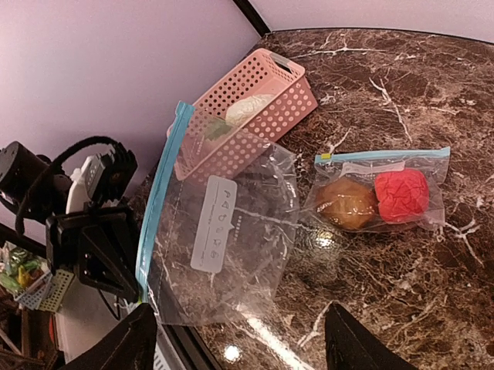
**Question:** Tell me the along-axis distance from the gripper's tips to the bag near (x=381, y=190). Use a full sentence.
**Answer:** The fingertips would draw even with the bag near (x=381, y=190) after a forward move of 6.8 inches.

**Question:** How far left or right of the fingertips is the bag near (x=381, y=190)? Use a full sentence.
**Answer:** Measured sideways from the fingers, the position of the bag near (x=381, y=190) is 6.0 inches right.

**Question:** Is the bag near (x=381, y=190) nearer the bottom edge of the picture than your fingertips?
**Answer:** No.

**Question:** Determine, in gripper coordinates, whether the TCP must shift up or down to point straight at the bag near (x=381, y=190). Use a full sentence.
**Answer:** In the gripper's own frame, the vertical direction toward the bag near (x=381, y=190) is down.

